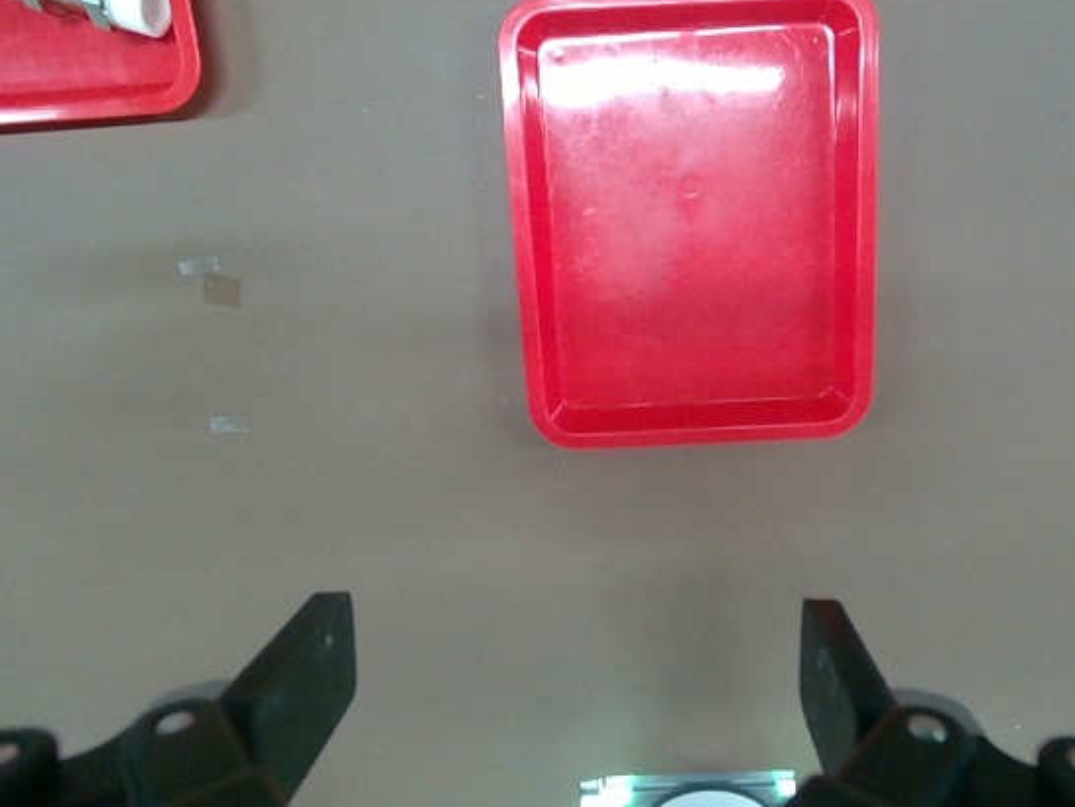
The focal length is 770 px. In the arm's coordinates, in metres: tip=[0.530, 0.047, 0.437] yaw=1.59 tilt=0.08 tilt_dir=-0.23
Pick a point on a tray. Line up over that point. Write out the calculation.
Tray: pixel (692, 412)
Spot straight below the gripper: (626, 304)
Error right in the image ≈ 0.050 m
Error up in the image ≈ -0.086 m
Image right, in the arm's axes = (cos(yaw), sin(yaw)) = (cos(1.59), sin(1.59)) = (-0.019, 1.000)
Image up, in the arm's axes = (-sin(yaw), cos(yaw)) = (-1.000, -0.019)
Move = error right × image right + error up × image up = 0.050 × (-0.019, 1.000) + (-0.086) × (-1.000, -0.019) = (0.085, 0.052) m
New position = tip + move = (0.530, 0.047) + (0.085, 0.052) = (0.615, 0.099) m
Length of the move = √(0.085² + 0.052²) = 0.100 m
Already lined up (within 0.02 m)? 0.100 ≥ 0.02, so no
